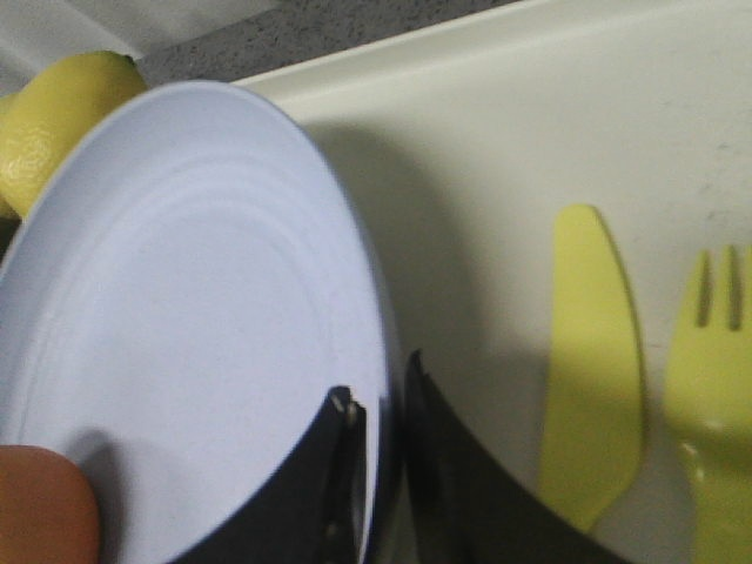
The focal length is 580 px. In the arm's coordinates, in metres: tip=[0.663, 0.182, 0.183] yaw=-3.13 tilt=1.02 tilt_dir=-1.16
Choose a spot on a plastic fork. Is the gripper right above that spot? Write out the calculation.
Plastic fork: at (709, 376)
Spot straight below the gripper: (387, 427)
Error right in the image ≈ 0.056 m
Error up in the image ≈ 0.010 m
Image right, in the arm's axes = (cos(yaw), sin(yaw)) = (cos(-3.13), sin(-3.13)) = (-1.000, -0.012)
Image up, in the arm's axes = (-sin(yaw), cos(yaw)) = (0.012, -1.000)
Move = error right × image right + error up × image up = 0.056 × (-1.000, -0.012) + 0.010 × (0.012, -1.000) = (-0.056, -0.011) m
Target = tip + move = (0.663, 0.182) + (-0.056, -0.011) = (0.607, 0.171) m
Length of the move = √((-0.056)² + (-0.011)²) = 0.057 m
Lined up (within 0.02 m)? 0.057 ≥ 0.02, so no
